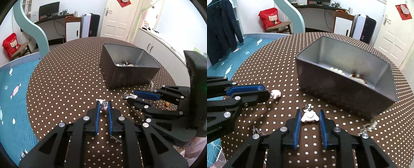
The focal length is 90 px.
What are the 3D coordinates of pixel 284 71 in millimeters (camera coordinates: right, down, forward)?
(-57, -27, 196)

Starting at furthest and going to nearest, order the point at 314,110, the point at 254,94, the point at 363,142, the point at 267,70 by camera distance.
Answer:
the point at 267,70
the point at 314,110
the point at 254,94
the point at 363,142

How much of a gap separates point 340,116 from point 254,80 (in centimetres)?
18.6

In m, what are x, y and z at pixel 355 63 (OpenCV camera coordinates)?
(0.090, -0.044, 0.169)

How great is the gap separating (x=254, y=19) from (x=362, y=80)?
181.2cm

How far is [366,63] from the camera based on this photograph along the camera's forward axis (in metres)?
0.156

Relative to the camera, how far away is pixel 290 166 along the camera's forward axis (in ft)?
0.282

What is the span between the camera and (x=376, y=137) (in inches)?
4.27

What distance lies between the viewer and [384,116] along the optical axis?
133 millimetres

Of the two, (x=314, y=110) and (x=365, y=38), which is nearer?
(x=314, y=110)

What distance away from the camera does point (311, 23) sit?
193.1 cm

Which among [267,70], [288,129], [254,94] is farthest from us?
[267,70]

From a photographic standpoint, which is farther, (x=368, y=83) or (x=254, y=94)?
(x=368, y=83)

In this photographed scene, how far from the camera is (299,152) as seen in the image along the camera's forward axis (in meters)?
0.101

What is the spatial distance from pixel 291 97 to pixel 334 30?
1.515 m

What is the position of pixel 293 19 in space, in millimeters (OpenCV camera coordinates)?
(-136, -531, 610)

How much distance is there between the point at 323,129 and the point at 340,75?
60 mm

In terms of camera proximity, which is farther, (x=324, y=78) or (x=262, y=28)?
(x=262, y=28)

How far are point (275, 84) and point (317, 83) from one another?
0.091 m

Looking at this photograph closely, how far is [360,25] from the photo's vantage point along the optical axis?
1.126 m

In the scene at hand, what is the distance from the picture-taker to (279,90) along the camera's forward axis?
0.165 m

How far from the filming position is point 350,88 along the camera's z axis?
0.334 ft

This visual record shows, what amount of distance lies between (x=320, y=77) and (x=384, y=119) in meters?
0.153
